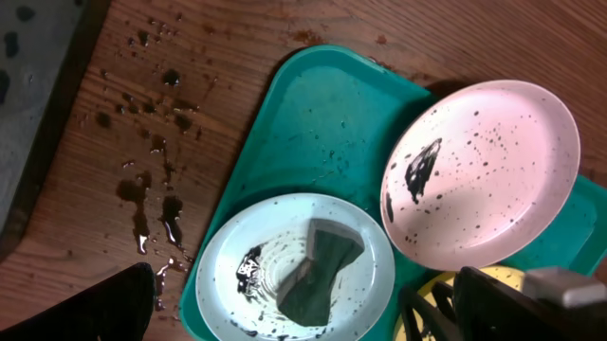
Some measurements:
How broad is the white plate at (484, 180)? Report lengths in cm. Reply in plain English. Probably around 18.7 centimeters.
What's the depth of the white plate at (484, 180) in this frame? Report lengths in cm. Reply in plain English. Its depth is about 29.8 centimeters.
